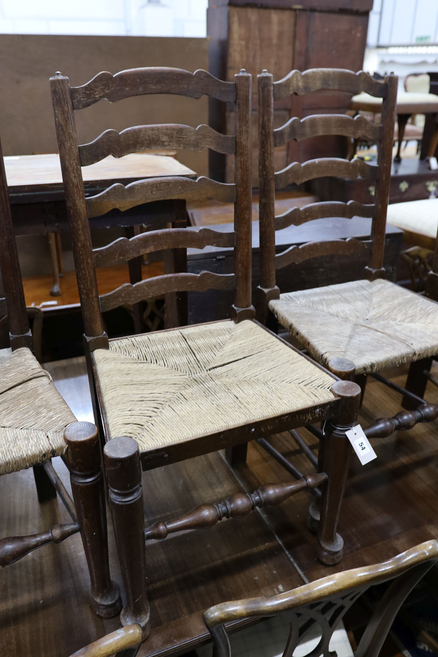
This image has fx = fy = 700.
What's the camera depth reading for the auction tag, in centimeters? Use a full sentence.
The distance from the camera to the auction tag is 127 centimetres.
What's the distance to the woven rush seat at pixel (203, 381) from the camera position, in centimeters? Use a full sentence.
The depth of the woven rush seat at pixel (203, 381) is 130 centimetres.
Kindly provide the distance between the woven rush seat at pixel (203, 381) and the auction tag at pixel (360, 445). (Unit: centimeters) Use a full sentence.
Between the woven rush seat at pixel (203, 381) and the auction tag at pixel (360, 445), the distance is 31 centimetres.
